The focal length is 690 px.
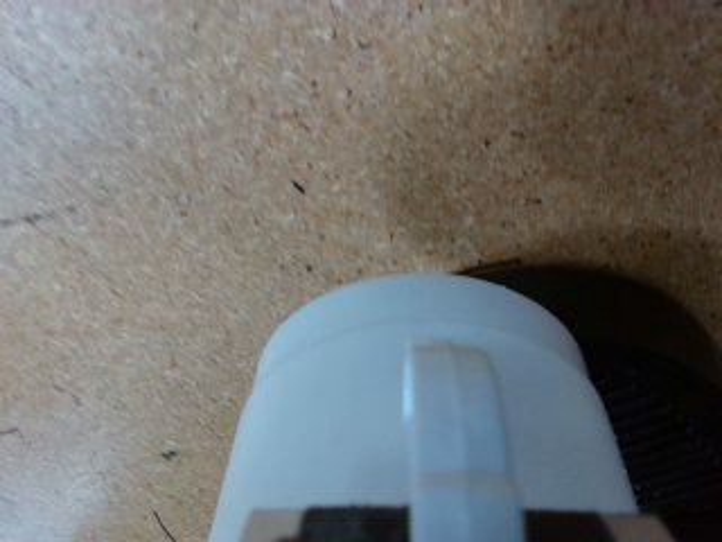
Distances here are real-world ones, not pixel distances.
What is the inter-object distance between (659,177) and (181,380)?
0.578 feet

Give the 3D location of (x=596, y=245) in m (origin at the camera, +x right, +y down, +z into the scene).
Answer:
(0.063, -0.007, 0.195)

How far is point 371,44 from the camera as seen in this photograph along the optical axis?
0.162 metres

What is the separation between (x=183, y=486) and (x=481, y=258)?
7.29 inches

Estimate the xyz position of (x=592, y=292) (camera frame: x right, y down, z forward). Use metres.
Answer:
(0.060, 0.006, 0.190)

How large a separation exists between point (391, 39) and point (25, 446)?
0.243m

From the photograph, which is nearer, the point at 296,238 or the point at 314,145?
the point at 314,145

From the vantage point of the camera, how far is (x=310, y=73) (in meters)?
0.169

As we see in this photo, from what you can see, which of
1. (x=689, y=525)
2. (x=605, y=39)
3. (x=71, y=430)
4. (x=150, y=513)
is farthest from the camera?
(x=150, y=513)

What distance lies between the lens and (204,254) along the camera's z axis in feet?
0.697

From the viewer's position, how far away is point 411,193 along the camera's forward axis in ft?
0.621

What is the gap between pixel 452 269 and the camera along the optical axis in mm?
206

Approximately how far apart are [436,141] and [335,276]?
0.188ft

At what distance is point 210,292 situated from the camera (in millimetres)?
223

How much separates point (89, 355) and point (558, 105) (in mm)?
184

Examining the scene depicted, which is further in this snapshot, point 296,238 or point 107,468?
point 107,468

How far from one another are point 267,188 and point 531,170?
0.072 m

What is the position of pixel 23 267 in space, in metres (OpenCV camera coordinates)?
(-0.113, -0.001, 0.224)

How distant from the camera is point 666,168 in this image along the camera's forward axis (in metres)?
0.177

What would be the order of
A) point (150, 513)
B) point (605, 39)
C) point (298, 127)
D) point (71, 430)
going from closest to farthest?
point (605, 39) → point (298, 127) → point (71, 430) → point (150, 513)

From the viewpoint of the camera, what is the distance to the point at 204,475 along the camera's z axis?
300 mm

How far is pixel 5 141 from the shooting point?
19.2cm
